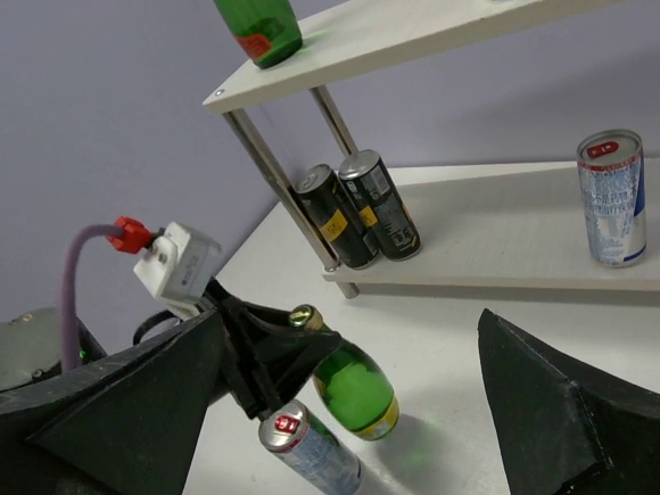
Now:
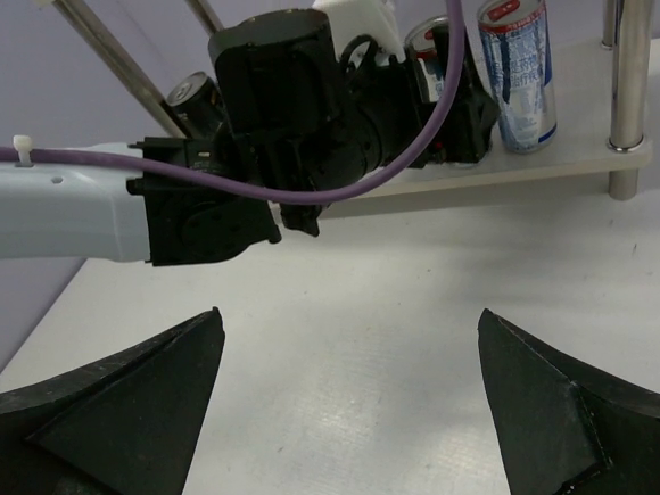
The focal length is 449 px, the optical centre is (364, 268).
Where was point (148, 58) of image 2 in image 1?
[264, 129]
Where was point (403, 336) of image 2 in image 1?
[489, 424]
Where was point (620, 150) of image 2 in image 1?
out of view
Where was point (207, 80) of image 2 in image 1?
[331, 173]
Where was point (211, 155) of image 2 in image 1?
moved
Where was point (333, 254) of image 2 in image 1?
[424, 332]
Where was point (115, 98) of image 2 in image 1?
[234, 163]
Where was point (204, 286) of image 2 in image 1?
hidden
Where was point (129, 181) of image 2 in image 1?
moved
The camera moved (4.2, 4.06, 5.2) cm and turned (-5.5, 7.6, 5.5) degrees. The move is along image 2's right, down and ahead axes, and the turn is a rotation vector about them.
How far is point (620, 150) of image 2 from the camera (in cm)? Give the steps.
Same point in image 1: out of view, so can't triangulate
Depth by eye ≈ 39.0 cm
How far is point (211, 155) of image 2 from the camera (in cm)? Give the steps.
Same point in image 1: it moved, so can't triangulate
Depth by eye ≈ 27.5 cm
